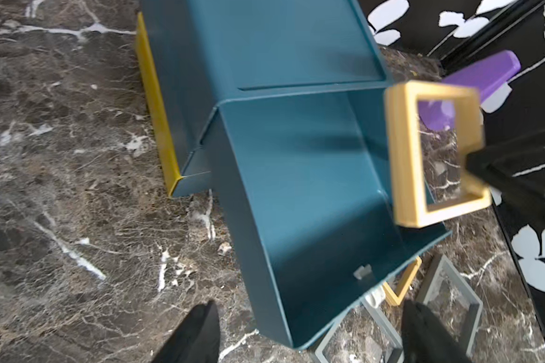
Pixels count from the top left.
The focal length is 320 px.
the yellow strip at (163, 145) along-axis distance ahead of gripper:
25.4cm
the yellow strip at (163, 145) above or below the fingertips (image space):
above
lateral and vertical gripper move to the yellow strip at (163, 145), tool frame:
17.3cm left, then 8.1cm down
